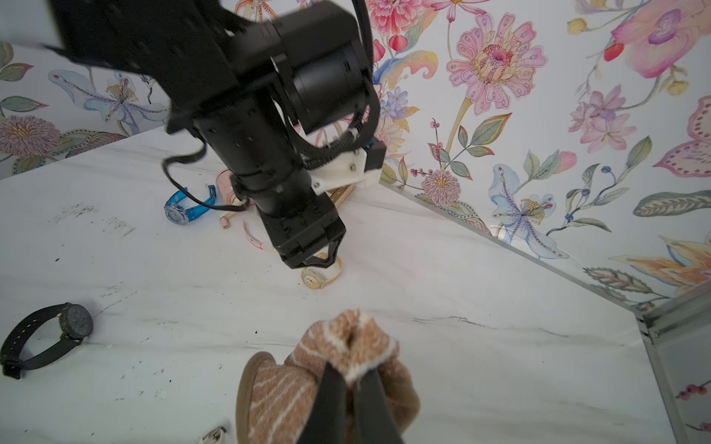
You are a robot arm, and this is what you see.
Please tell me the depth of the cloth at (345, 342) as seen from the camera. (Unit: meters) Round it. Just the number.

0.08

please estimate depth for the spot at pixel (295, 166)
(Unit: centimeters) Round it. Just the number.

20

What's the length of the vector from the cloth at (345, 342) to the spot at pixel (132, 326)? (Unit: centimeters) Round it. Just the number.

38

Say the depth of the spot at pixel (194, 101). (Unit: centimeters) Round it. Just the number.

13

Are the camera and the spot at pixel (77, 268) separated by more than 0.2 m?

Yes.

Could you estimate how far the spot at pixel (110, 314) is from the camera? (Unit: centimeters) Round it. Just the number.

33

